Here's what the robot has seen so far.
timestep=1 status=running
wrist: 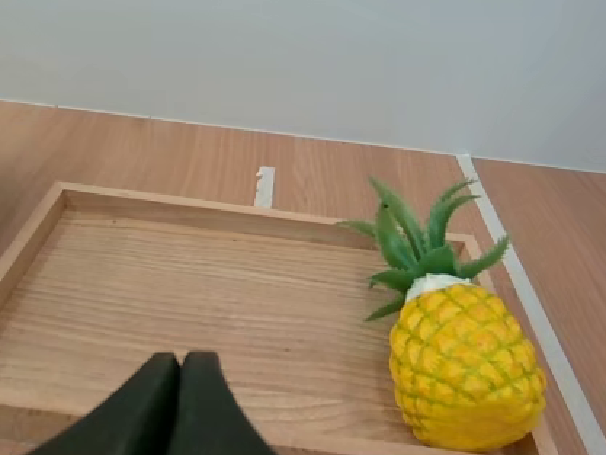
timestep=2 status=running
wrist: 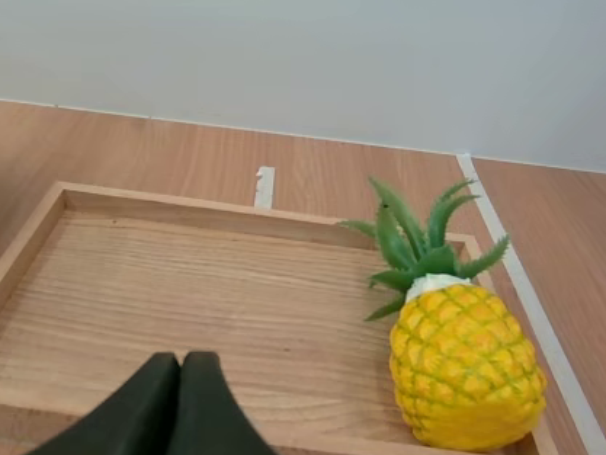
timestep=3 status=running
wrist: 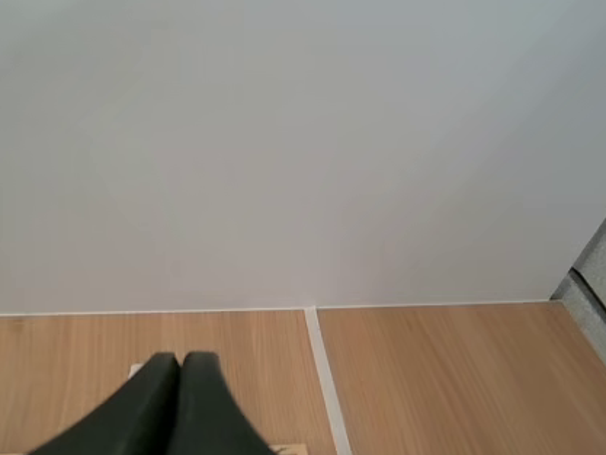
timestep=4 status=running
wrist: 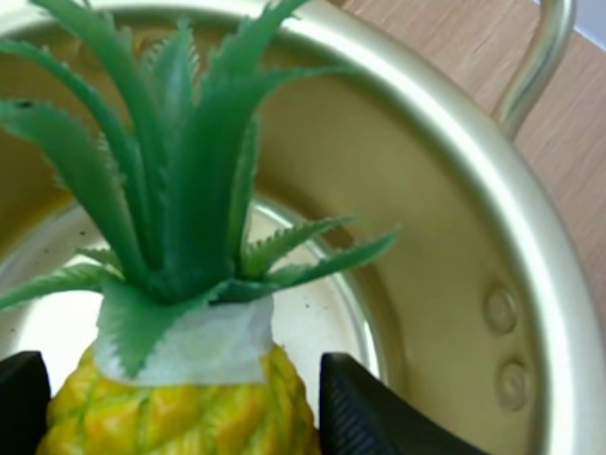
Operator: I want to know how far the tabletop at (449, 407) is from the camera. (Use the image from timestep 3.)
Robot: 49.5 centimetres
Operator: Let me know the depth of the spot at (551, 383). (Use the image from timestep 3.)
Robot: 53.1 centimetres
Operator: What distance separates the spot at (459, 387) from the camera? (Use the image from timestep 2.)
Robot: 21.3 centimetres
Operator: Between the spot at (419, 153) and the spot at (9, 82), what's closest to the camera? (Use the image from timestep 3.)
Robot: The spot at (9, 82)
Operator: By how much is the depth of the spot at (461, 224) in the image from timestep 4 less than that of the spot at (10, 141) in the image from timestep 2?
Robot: 28.4 centimetres
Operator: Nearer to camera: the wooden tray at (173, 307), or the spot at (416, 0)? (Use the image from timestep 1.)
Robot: The wooden tray at (173, 307)
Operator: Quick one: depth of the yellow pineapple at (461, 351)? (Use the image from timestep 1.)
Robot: 21.9 centimetres
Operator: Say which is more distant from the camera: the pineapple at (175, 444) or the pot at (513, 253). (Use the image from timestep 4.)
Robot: The pot
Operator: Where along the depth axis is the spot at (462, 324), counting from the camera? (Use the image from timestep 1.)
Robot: 22.6 centimetres
